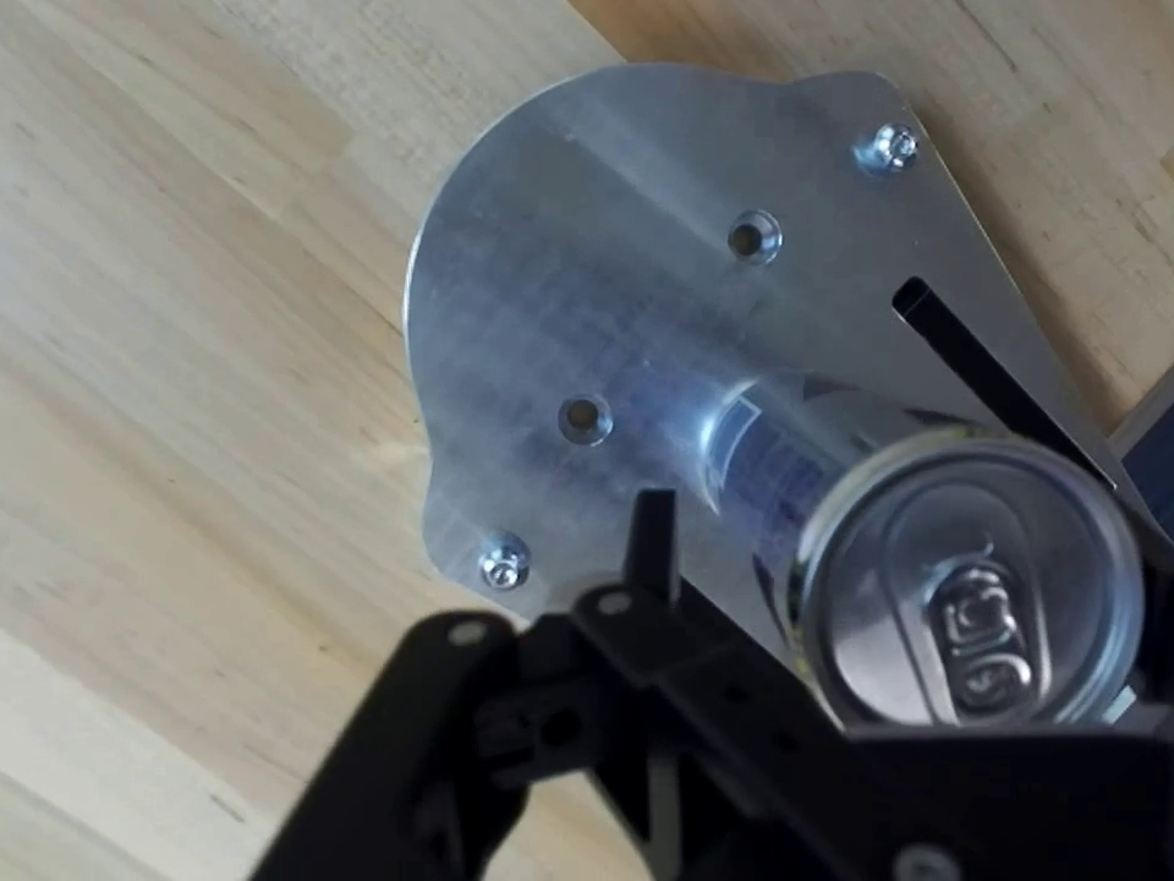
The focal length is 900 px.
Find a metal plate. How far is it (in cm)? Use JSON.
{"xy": [583, 291], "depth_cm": 25.0}
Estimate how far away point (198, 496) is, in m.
0.259
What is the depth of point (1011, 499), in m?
0.155
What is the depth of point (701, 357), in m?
0.260
